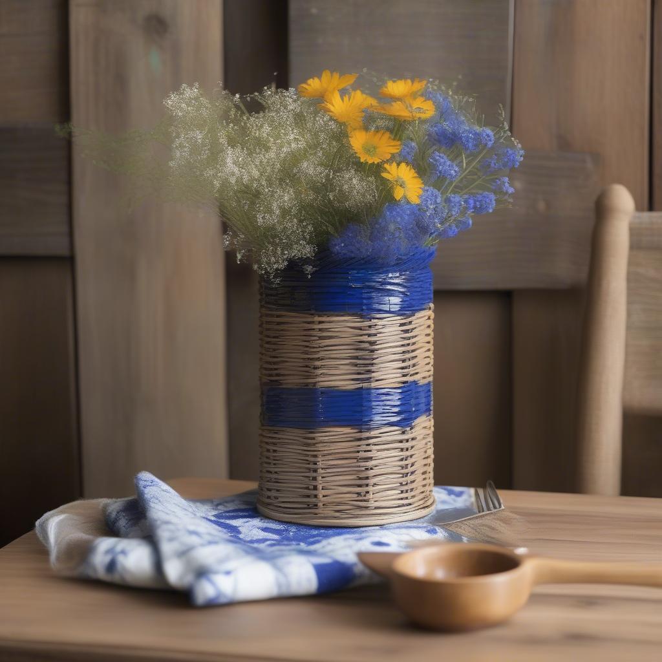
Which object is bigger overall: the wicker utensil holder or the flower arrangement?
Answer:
The flower arrangement, at its longest.
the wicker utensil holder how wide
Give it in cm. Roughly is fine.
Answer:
Something like 14 centimeters.
